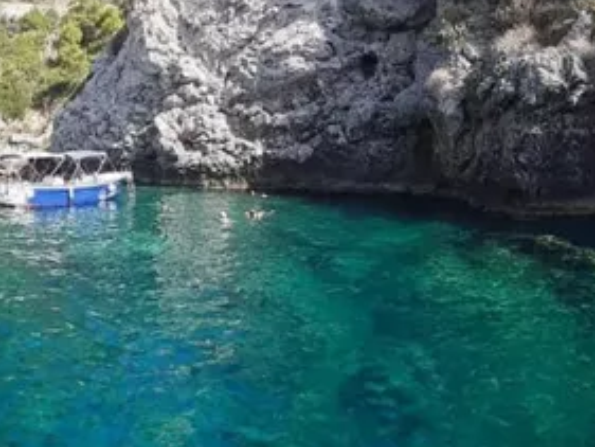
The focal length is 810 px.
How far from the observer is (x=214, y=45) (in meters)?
48.3

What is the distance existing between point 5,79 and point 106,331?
58.0 meters

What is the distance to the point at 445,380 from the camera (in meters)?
15.3

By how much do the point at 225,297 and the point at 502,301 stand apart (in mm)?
7200

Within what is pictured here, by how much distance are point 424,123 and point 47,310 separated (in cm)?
2651

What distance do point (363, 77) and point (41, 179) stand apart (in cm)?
1841

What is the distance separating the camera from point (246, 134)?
47.4m

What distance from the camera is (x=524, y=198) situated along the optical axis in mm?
34290

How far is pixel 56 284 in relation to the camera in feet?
75.2

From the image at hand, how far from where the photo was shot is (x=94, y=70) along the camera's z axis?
58515mm

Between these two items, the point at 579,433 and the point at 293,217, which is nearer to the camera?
the point at 579,433

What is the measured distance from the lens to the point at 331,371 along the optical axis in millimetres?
15873

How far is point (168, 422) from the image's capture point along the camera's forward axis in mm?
13468

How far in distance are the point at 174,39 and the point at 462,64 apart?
21025 millimetres

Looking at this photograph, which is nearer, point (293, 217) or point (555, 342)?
point (555, 342)

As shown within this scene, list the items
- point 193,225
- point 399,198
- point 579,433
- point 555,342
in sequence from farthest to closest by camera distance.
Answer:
point 399,198 → point 193,225 → point 555,342 → point 579,433

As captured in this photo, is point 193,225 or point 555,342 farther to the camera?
point 193,225

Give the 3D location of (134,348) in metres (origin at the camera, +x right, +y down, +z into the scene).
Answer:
(-3.54, 2.69, 17.38)

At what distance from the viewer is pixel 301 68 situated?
45.6 m

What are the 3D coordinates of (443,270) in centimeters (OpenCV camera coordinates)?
(435, 139, 2453)

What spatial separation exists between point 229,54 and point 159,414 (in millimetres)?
36701

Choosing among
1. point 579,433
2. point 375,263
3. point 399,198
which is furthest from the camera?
point 399,198

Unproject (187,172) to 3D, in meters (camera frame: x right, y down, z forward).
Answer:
(-6.66, -3.05, 48.36)
